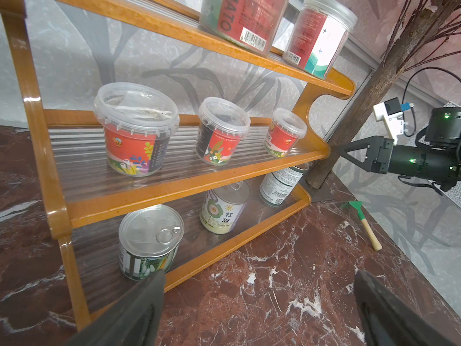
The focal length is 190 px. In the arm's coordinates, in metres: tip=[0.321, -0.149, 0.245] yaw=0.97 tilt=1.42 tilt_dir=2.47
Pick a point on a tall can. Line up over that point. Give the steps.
Tall can: at (227, 198)
Where the gripper would land: below the picture
Gap right in the picture ≈ 0.007 m
Gap up in the picture ≈ 0.185 m
Picture right, in the arm's axes = (cos(yaw), sin(yaw)) = (cos(0.97), sin(0.97)) = (0.565, 0.825)
Picture up, in the arm's axes = (-sin(yaw), cos(yaw)) = (-0.825, 0.565)
Move = gap right × picture right + gap up × picture up = 0.007 × (0.565, 0.825) + 0.185 × (-0.825, 0.565) = (-0.149, 0.110) m
New position = tip + move = (0.321, -0.149) + (-0.149, 0.110) = (0.172, -0.039) m
Length of the move = √((-0.149)² + 0.110²) = 0.185 m
Lined up already (within 0.02 m)? 0.185 ≥ 0.02, so no
